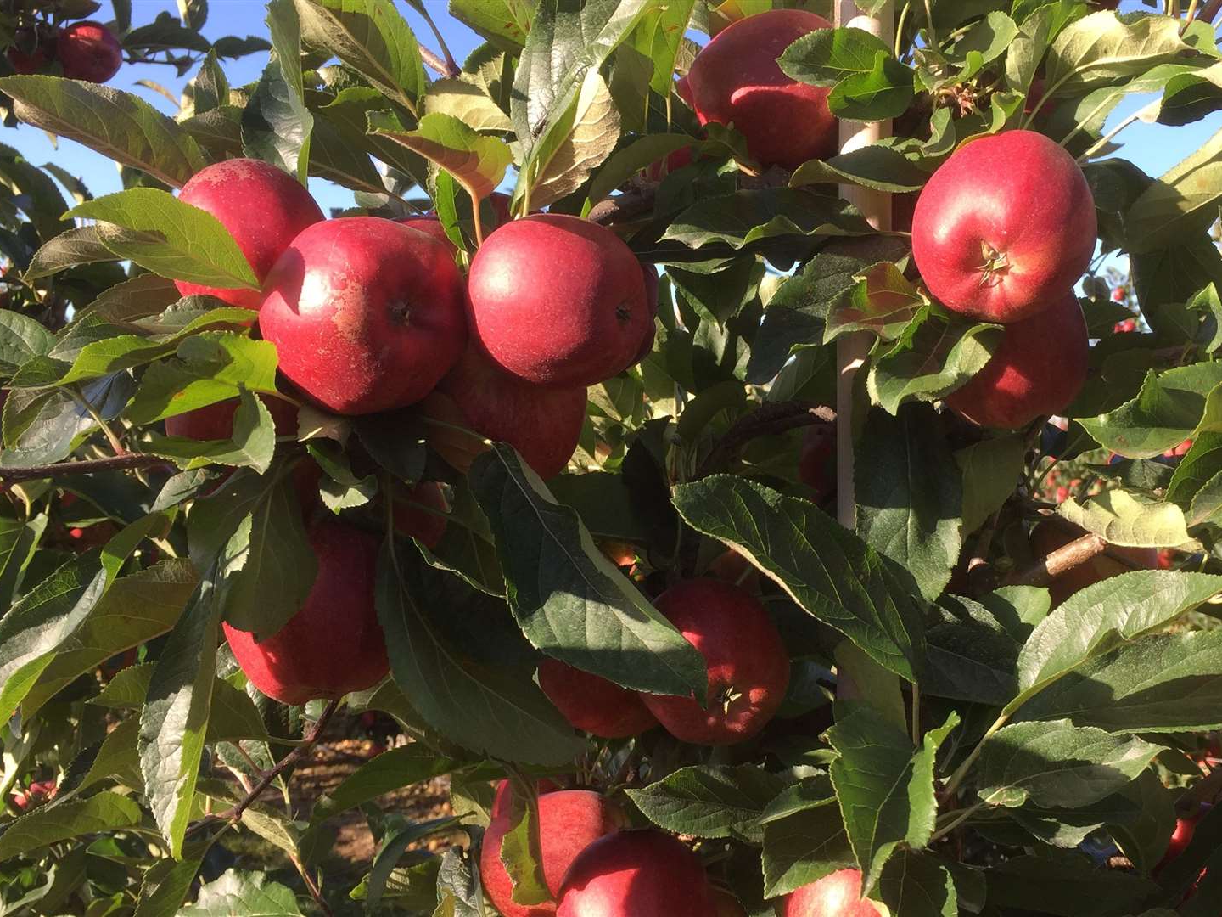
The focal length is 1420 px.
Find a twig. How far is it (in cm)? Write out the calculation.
Pixel: (272, 771)
Opposite edges: (189, 830), (340, 705)
Apparent size = √((340 − 189)² + (830 − 705)²) = 196 px
Actual size ≈ 9.4 cm
Distance from the camera = focal length × actual size ÷ apparent size = 1420 × 9.4 ÷ 196 = 68.1 cm
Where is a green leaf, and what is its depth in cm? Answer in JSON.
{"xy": [1168, 686], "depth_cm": 49.0}
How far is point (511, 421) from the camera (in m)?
0.502
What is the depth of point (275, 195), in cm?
49.7
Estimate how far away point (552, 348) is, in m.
0.470
